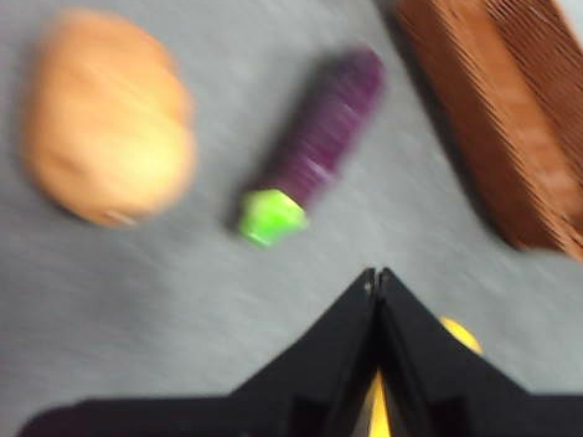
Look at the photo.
Would pushing the eggplant at <318, 138> to the right, as seen from the camera, move it toward the potato at <104, 117>? -> No.
Would the NumPy slice img[:, img.shape[1] // 2:] include the potato at <104, 117>? -> No.
